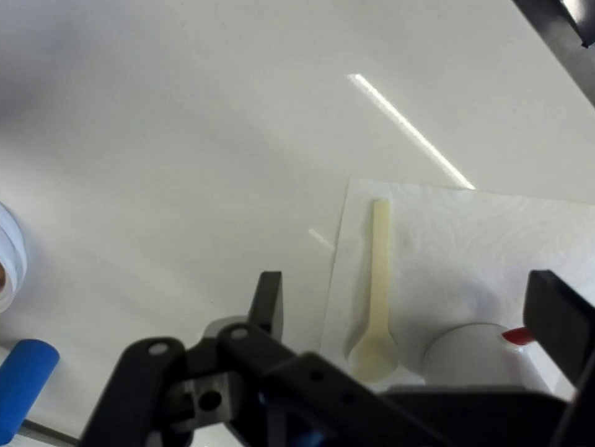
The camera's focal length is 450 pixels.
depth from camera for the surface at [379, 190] 25.0 cm
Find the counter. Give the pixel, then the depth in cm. [170, 154], 24.3 cm
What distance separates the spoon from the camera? 27.7 cm
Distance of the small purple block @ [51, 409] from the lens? I don't see any small purple block in this image.
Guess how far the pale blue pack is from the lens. I can't tell, because I don't see any pale blue pack.
